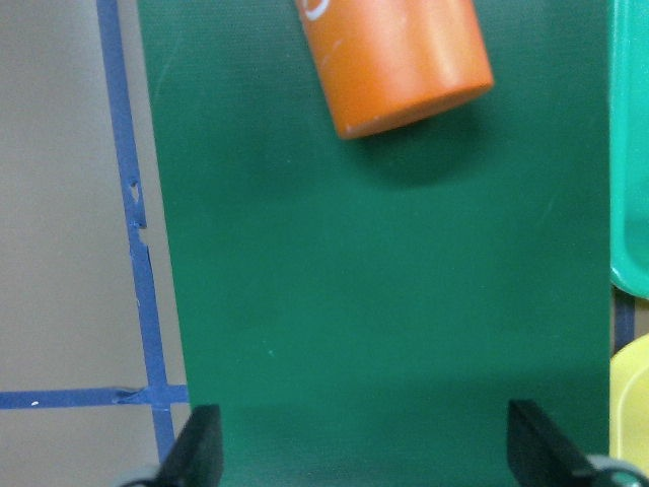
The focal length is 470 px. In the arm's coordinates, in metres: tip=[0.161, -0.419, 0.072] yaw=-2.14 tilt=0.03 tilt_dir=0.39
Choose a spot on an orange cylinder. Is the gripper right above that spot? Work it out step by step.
Orange cylinder: at (400, 61)
Spot straight below the gripper: (360, 400)
Error right in the image: about 0.010 m
Error up in the image: about 0.107 m
Image right, in the arm's axes = (cos(yaw), sin(yaw)) = (cos(-2.14), sin(-2.14)) = (-0.539, -0.842)
Image up, in the arm's axes = (-sin(yaw), cos(yaw)) = (0.842, -0.539)
Move = error right * image right + error up * image up = 0.010 * (-0.539, -0.842) + 0.107 * (0.842, -0.539) = (0.085, -0.066) m
Target = tip + move = (0.161, -0.419) + (0.085, -0.066) = (0.246, -0.485) m
Distance to move = sqrt(0.085^2 + (-0.066)^2) = 0.108 m
Lined up (within 0.02 m)? 0.108 >= 0.02, so no
